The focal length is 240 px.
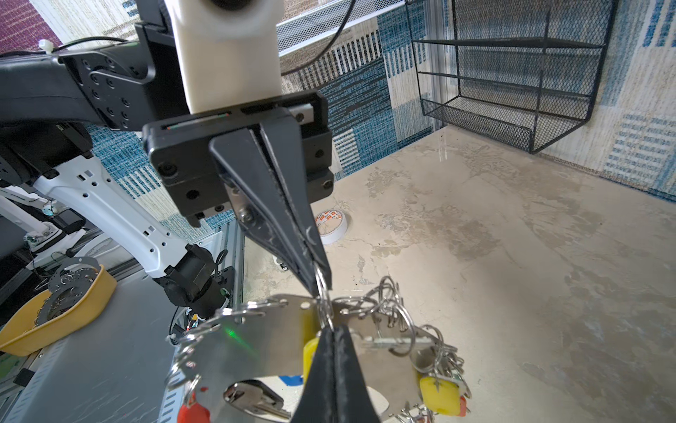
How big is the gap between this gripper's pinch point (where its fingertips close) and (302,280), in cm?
2.7

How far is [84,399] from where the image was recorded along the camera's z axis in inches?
17.54

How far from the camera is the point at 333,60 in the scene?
642 mm

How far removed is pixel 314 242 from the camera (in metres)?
0.103

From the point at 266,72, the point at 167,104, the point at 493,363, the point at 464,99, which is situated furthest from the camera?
the point at 464,99

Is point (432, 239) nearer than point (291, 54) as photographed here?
Yes

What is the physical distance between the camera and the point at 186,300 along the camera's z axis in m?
0.429

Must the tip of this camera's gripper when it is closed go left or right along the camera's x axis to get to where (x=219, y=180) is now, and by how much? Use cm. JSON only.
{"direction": "left", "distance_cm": 6.6}

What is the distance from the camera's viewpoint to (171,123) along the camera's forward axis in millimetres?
120

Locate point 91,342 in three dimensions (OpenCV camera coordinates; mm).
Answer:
(-569, 294, 555)

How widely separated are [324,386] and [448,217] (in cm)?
47.6

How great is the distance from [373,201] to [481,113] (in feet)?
1.197

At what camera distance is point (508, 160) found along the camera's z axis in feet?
1.793

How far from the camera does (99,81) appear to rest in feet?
0.599

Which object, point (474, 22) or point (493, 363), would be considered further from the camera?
point (474, 22)

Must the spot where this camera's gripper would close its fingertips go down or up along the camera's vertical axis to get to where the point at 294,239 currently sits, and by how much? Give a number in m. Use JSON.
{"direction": "up", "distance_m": 0.038}

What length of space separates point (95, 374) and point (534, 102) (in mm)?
1052

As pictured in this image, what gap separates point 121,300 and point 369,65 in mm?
913

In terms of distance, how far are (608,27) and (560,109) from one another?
13.0cm

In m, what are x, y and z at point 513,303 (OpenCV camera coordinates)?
(0.249, 0.123, 0.329)

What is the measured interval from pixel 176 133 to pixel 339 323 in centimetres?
11.3

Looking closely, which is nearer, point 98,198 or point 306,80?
point 98,198

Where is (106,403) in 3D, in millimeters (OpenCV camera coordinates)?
(-410, 328, 426)

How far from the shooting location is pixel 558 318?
0.983ft

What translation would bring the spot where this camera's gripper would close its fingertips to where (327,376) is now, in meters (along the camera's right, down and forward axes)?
(-0.001, -0.005, -0.025)

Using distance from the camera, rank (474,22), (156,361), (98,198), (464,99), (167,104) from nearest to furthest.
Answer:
(167,104)
(98,198)
(156,361)
(474,22)
(464,99)

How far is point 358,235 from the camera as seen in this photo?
52.8 centimetres
